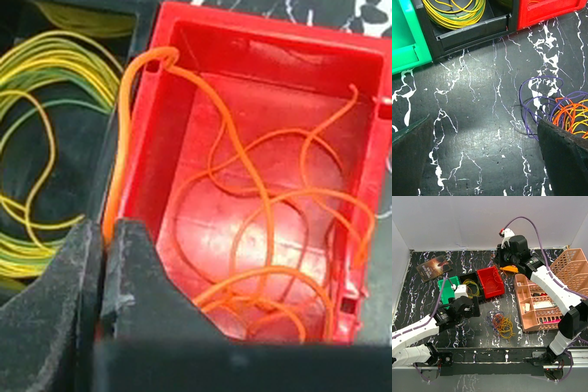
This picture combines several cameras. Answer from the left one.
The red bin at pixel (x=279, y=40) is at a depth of 35.9 centimetres.
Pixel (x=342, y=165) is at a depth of 41.6 centimetres.
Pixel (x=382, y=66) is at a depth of 35.2 centimetres.
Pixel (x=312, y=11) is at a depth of 43.8 centimetres.
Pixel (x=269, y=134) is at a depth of 42.1 centimetres.
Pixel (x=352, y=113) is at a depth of 41.9 centimetres.
